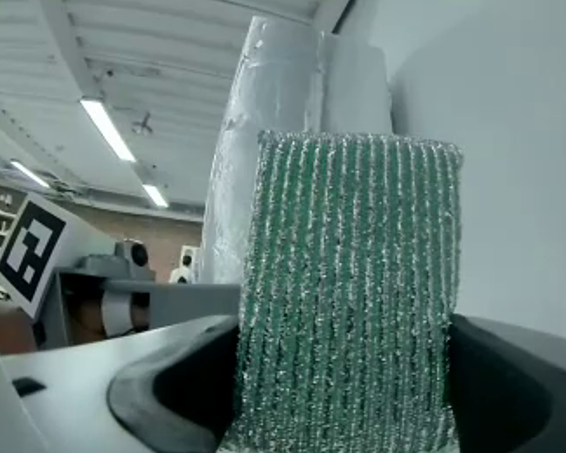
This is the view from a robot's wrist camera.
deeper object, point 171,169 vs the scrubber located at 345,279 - point 171,169
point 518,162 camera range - 29 centimeters
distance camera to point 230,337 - 11 centimeters
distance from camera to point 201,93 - 219 centimeters
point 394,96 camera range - 64 centimeters
